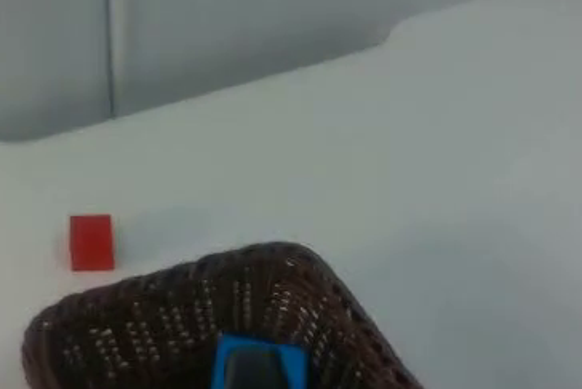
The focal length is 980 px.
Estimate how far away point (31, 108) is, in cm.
79.3
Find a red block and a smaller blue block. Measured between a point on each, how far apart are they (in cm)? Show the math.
Red block: pixel (90, 239), depth ~ 65.5 cm
Smaller blue block: pixel (296, 362), depth ~ 53.4 cm
Offset in the image plane ~ 13.3 cm
Depth offset = 65.5 - 53.4 = 12.1 cm
Total distance = sqrt(offset in the image plane**2 + depth offset**2) = sqrt(13.3**2 + 12.1**2) = 18.0 cm
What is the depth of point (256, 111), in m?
0.813
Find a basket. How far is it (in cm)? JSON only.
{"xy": [119, 357], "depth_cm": 57.4}
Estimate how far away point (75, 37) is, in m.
0.767
